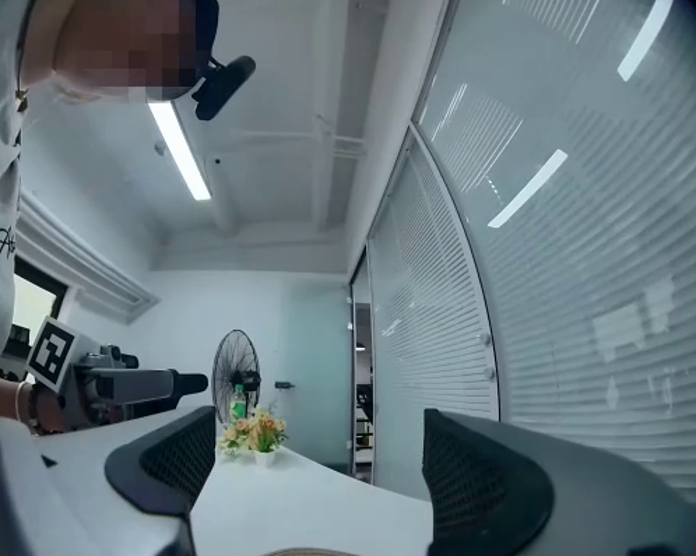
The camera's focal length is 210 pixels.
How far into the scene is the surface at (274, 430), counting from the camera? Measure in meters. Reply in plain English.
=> I'd estimate 0.50 m.
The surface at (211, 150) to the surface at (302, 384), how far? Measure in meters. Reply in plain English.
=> 2.66 m or so.
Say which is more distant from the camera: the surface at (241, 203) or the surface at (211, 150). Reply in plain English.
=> I'd go with the surface at (241, 203).
